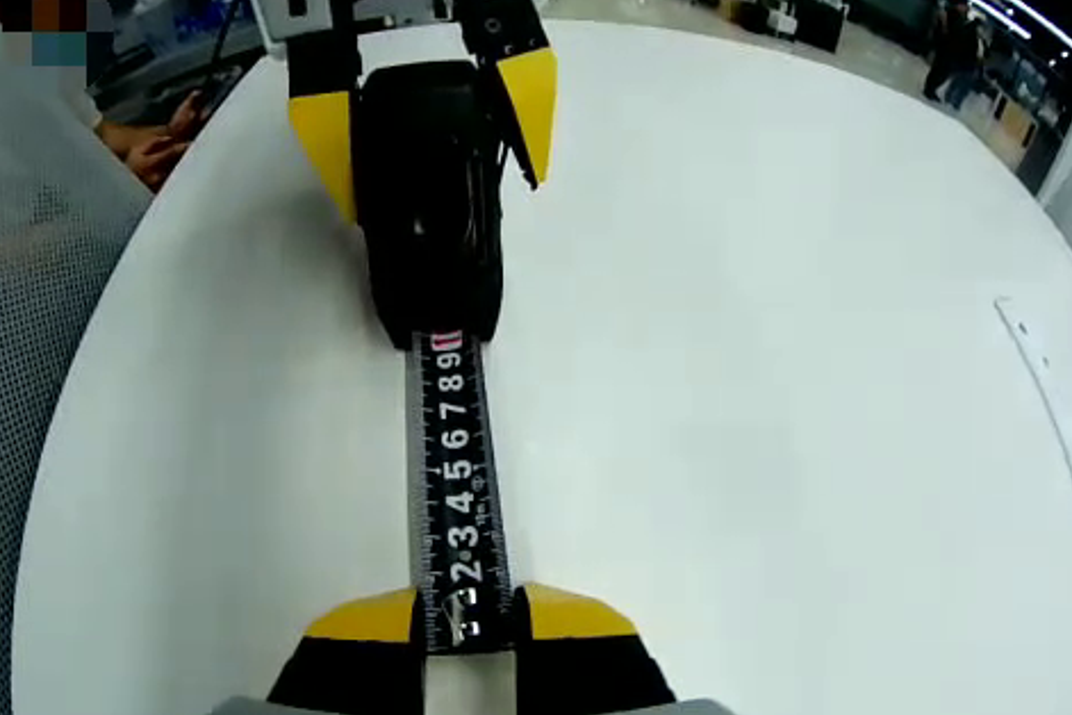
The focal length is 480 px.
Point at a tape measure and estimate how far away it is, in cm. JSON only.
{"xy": [463, 581], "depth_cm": 11.8}
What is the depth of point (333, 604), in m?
0.124
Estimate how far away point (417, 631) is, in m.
0.088
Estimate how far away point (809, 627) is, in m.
0.109
